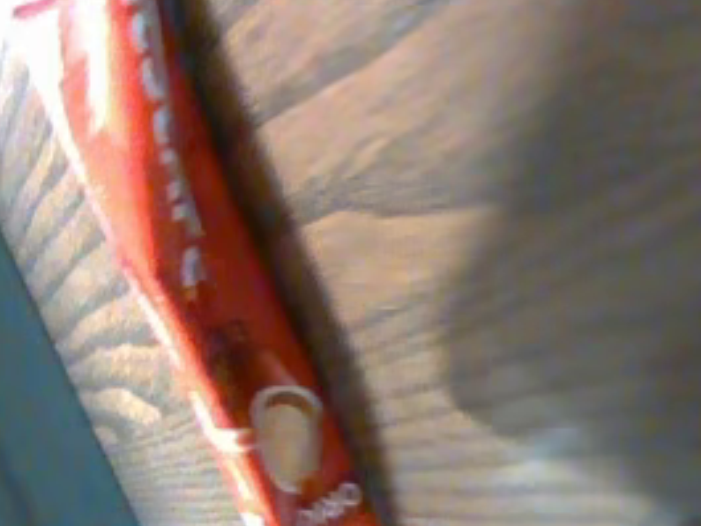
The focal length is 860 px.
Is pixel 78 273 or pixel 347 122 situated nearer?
pixel 347 122

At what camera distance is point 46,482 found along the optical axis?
29.2 centimetres

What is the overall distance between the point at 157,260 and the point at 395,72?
0.166ft

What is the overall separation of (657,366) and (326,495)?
70mm

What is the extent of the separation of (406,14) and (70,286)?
0.614 feet

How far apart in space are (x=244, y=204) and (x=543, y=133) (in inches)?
2.65

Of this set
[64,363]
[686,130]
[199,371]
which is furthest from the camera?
[64,363]

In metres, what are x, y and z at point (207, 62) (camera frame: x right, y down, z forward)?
(-0.020, -0.029, 0.129)

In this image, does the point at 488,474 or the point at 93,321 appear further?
the point at 93,321

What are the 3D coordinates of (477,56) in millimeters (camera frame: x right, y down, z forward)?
(12, -20, 82)

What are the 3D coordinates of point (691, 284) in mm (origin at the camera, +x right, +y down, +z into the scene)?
(29, 2, 70)

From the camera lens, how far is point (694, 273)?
2.71 inches

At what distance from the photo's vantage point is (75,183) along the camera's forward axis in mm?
210

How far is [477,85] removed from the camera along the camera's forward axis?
8.3cm

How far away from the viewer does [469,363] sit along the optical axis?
3.98 inches

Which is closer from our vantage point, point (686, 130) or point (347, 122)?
point (686, 130)

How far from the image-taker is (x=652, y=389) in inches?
3.05

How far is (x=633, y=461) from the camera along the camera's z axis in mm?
83

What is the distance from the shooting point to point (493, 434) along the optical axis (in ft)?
0.336

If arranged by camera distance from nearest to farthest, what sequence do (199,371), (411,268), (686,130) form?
(686,130)
(411,268)
(199,371)

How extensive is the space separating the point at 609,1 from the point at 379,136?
0.038 meters

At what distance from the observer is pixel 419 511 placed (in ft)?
0.413

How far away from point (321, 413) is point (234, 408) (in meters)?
0.014
